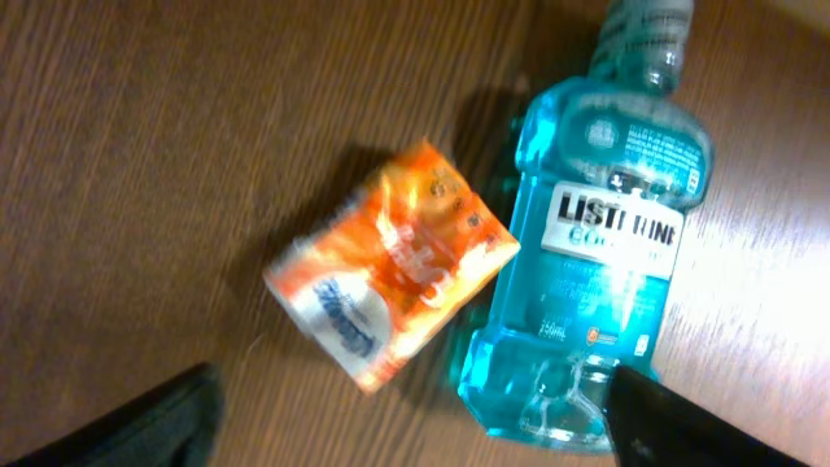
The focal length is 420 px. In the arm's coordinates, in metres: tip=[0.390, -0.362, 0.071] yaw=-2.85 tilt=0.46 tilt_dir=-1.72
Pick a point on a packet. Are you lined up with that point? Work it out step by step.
Packet: pixel (372, 280)
Going straight down, the gripper lands at: (380, 329)
Error right in the image: about -0.003 m
Error up in the image: about 0.018 m
Image right, in the arm's axes = (cos(yaw), sin(yaw)) = (cos(-2.85), sin(-2.85)) = (-0.958, -0.287)
Image up, in the arm's axes = (-sin(yaw), cos(yaw)) = (0.287, -0.958)
Move = error right * image right + error up * image up = -0.003 * (-0.958, -0.287) + 0.018 * (0.287, -0.958) = (0.008, -0.016) m
Target = tip + move = (0.390, -0.362) + (0.008, -0.016) = (0.398, -0.378) m
Distance to move = sqrt(0.008^2 + (-0.016)^2) = 0.018 m
Lined up (within 0.02 m)? 0.018 < 0.02, so yes
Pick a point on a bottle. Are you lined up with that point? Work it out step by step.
Bottle: pixel (615, 153)
Going straight down, the gripper lands at: (380, 329)
Error right in the image: about 0.081 m
Error up in the image: about 0.062 m
Image right, in the arm's axes = (cos(yaw), sin(yaw)) = (cos(-2.85), sin(-2.85)) = (-0.958, -0.287)
Image up, in the arm's axes = (-sin(yaw), cos(yaw)) = (0.287, -0.958)
Move = error right * image right + error up * image up = 0.081 * (-0.958, -0.287) + 0.062 * (0.287, -0.958) = (-0.060, -0.083) m
Target = tip + move = (0.390, -0.362) + (-0.060, -0.083) = (0.330, -0.445) m
Distance to move = sqrt((-0.060)^2 + (-0.083)^2) = 0.102 m
Lined up (within 0.02 m)? 0.102 >= 0.02, so no
